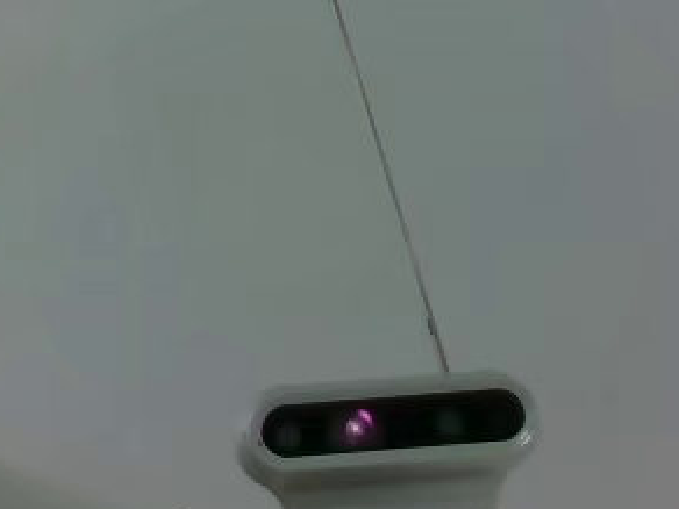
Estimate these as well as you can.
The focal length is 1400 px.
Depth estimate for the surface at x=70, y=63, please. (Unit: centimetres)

That's 88.2 centimetres.

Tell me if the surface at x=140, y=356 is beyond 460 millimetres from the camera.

yes

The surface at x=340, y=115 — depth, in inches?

About 35.2 inches.

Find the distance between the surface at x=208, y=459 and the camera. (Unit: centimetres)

87.4 centimetres from the camera.

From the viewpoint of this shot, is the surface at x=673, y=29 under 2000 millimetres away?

yes

